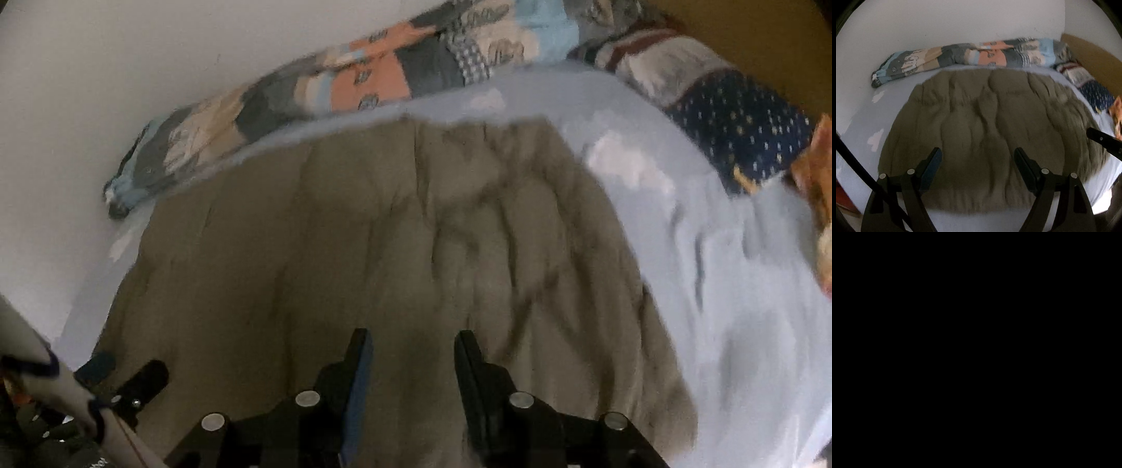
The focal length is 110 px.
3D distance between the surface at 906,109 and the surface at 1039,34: 142.7 cm
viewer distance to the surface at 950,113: 19.4 cm
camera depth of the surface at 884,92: 51.0 cm
